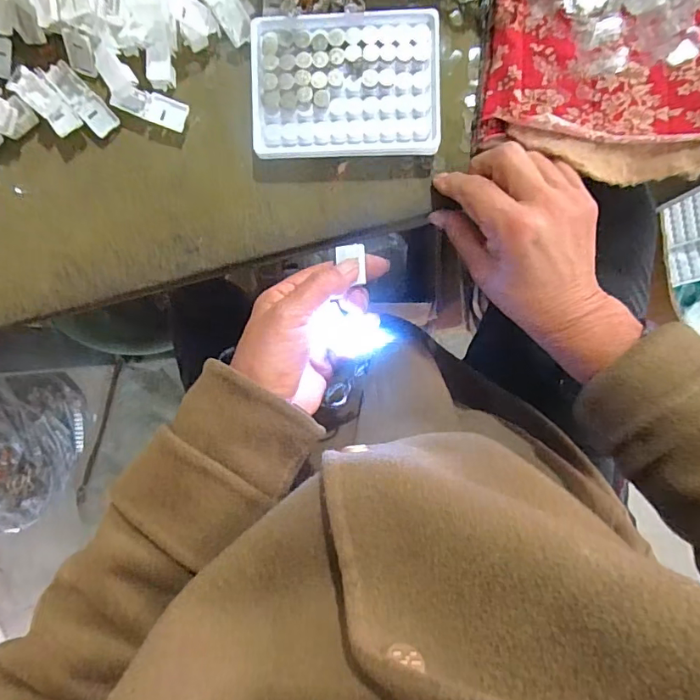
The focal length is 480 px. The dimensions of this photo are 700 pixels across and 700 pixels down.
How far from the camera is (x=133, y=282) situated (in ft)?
1.18

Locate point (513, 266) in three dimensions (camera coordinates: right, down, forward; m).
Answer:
(0.104, -0.053, 0.303)

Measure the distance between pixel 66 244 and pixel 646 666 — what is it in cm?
41.0

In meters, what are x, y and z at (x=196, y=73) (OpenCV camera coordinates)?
(-0.112, -0.201, 0.355)

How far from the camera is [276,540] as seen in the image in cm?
22.5

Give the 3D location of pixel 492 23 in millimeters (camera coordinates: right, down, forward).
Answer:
(99, -226, 334)

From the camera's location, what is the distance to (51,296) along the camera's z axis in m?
0.36

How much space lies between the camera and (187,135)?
1.172ft

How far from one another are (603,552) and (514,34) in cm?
32.7

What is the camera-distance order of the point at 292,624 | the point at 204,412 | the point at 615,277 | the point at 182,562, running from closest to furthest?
1. the point at 292,624
2. the point at 182,562
3. the point at 204,412
4. the point at 615,277

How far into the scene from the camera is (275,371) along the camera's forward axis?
0.28 m

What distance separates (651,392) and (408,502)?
17.2 centimetres

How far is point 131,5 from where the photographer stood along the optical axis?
33.1 cm

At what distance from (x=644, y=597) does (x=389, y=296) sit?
619 millimetres

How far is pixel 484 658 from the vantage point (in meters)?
0.16

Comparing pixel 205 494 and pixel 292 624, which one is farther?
pixel 205 494

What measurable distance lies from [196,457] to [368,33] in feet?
0.98

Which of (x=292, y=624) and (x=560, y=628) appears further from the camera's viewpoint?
(x=292, y=624)

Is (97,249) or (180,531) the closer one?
(180,531)

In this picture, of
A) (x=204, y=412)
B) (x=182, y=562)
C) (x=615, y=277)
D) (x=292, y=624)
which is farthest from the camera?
(x=615, y=277)

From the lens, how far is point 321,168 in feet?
1.15

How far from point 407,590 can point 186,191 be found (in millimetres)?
310

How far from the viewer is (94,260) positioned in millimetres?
360
